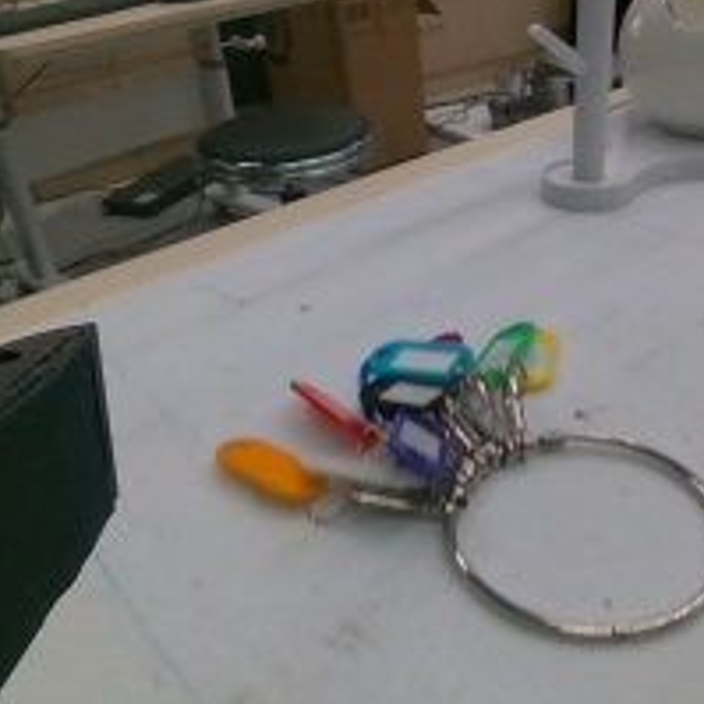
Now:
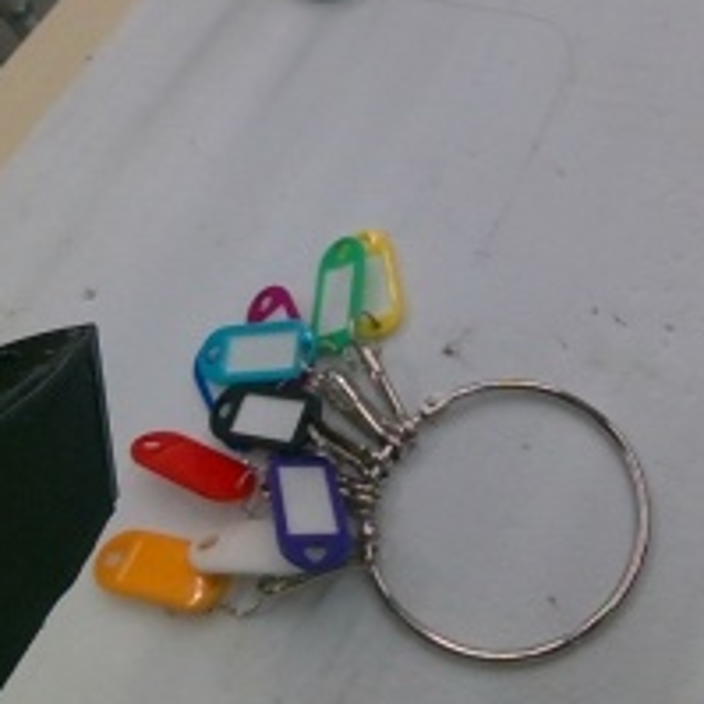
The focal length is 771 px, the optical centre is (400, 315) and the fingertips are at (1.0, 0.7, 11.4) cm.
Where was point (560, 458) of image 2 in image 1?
[655, 510]
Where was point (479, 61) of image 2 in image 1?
[677, 265]
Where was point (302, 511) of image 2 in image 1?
[412, 450]
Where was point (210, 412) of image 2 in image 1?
[362, 389]
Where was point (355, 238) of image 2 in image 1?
[532, 324]
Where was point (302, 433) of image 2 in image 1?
[436, 403]
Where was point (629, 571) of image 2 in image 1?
[690, 604]
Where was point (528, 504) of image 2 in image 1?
[612, 529]
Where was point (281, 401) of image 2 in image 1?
[427, 387]
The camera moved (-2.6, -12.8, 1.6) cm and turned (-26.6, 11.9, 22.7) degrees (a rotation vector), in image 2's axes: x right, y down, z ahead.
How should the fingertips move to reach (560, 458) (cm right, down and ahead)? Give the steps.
Match in image 1: (655, 510)
Lens distortion: small
With the camera's turn undone = (655, 510) rotated by (26.6, -11.9, -22.7) degrees = (473, 73)
Disparity in y = 73 − 458 = -385 px
Pixels from centre = 73 − 315 = -242 px
Depth = (focal length × move down − pixels from centre × move ahead) / disparity = (771 × (-12.8) − (-242) × 1.6) / (-385) = (-9868.8 − (-387.2)) / (-385) = -9481.6 / (-385) = 24.6 cm
Right of the camera = (x − centre x) × depth / focal length = (560 − 400) × 24.6 / 771 = 5.1 cm
Down from the camera = (y − centre y) × depth / focal length = (458 − 315) × 24.6 / 771 = 4.6 cm
Offset = (right, down, depth) − fingertips = (5.1, 4.6, 24.6) − (1.0, 0.7, 11.4) = (4.1, 3.9, 13.2) cm
If I closed now, would that point be between the fingertips? no
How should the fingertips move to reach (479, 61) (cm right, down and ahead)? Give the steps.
Match in image 1: (677, 265)
Lens distortion: small
With the camera's turn undone = (677, 265) rotated by (26.6, -11.9, -22.7) degrees = (419, -206)
Disparity in y = -206 − 61 = -267 px
Pixels from centre = -206 − 315 = -521 px
Depth = (focal length × move down − pixels from centre × move ahead) / disparity = (771 × (-12.8) − (-521) × 1.6) / (-267) = (-9868.8 − (-833.6)) / (-267) = -9035.2 / (-267) = 33.8 cm
Right of the camera = (x − centre x) × depth / focal length = (479 − 400) × 33.8 / 771 = 3.5 cm
Down from the camera = (y − centre y) × depth / focal length = (61 − 315) × 33.8 / 771 = -11.1 cm
Offset = (right, down, depth) − fingertips = (3.5, -11.1, 33.8) − (1.0, 0.7, 11.4) = (2.5, -11.8, 22.4) cm
If I closed now, would that point be between the fingertips? no
